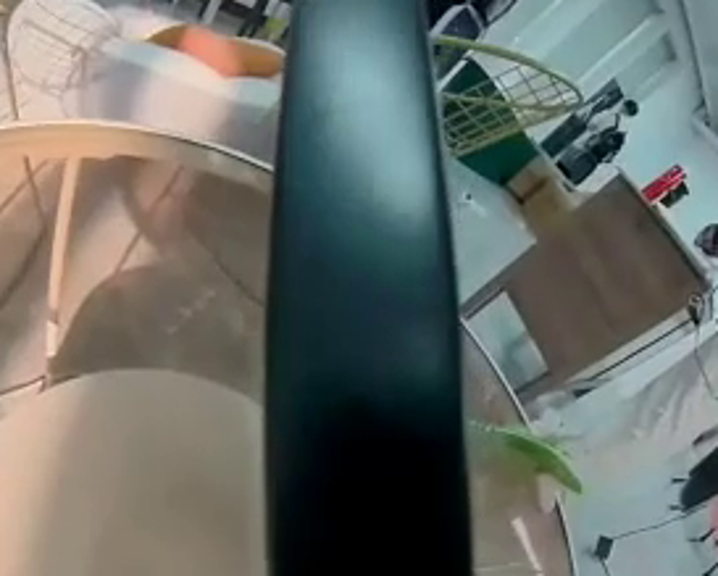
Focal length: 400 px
Please compare the spot at pixel (600, 153) and the spot at pixel (140, 93) and say which is nearer to the camera.
Options: the spot at pixel (140, 93) | the spot at pixel (600, 153)
Answer: the spot at pixel (140, 93)
So how far is the spot at pixel (579, 364) from the spot at pixel (600, 153)?
Options: 144.6 inches | 67.4 inches
Answer: 144.6 inches
Say how far the spot at pixel (232, 177) is from the spot at pixel (682, 85).
Options: 231.1 inches | 117.1 inches | 456.0 inches
Answer: 231.1 inches
How far does the spot at pixel (269, 88) lie from the point of view of this shot?
Options: 37.1 inches | 127.3 inches | 235.7 inches | 68.7 inches
Answer: 37.1 inches
For the log: distance between the spot at pixel (140, 93) and the spot at pixel (269, 88)?
Options: 12.0 inches | 21.7 inches
Answer: 12.0 inches
What's the distance to the spot at pixel (232, 177) from the camera position?
Options: 9.1 inches | 14.5 inches
Answer: 14.5 inches
What distance separates the spot at pixel (614, 435) from the camera?
Options: 19.2 inches | 39.9 inches
Answer: 39.9 inches
Can you tell how far the spot at pixel (682, 85) is from the camera?
Options: 218.7 inches | 155.3 inches | 110.3 inches
Answer: 155.3 inches
